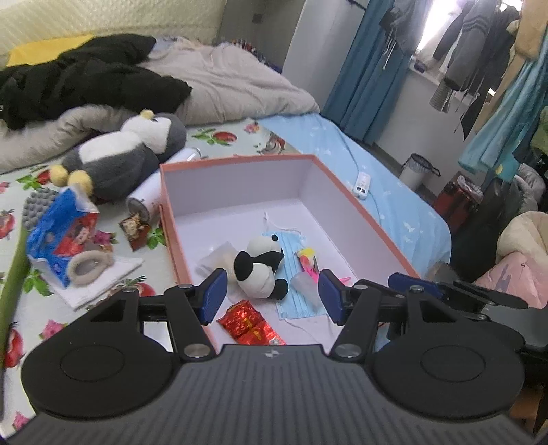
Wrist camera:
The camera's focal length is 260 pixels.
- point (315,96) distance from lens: 2271 mm
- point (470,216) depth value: 1331 mm
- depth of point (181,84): 582 mm
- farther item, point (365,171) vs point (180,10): point (180,10)
